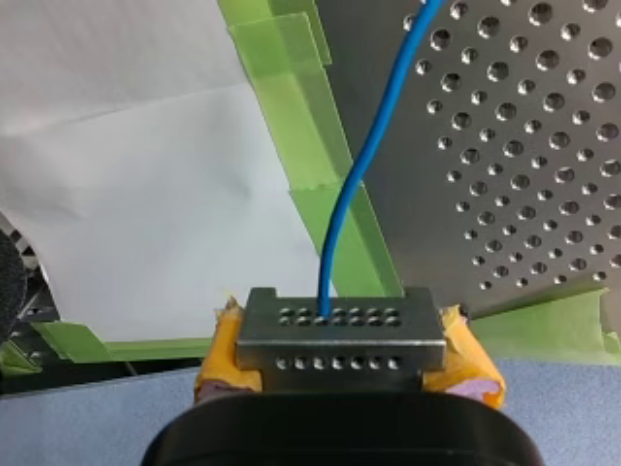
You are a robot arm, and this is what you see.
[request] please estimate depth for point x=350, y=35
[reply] Roughly 10.3 inches.
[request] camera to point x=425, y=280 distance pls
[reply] Roughly 13.9 inches.
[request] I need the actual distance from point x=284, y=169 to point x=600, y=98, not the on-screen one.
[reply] Roughly 6.2 inches.
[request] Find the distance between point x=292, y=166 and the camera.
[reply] Roughly 12.6 inches.
